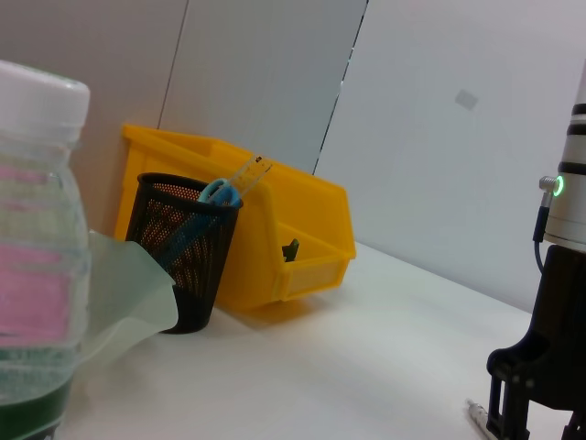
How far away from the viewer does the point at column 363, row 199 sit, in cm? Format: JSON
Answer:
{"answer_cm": 92.1}
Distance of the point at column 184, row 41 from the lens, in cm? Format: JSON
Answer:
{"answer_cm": 57.4}
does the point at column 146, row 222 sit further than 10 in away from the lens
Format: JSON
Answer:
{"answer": true}
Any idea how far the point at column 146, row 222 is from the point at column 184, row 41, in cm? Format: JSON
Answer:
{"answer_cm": 24.6}
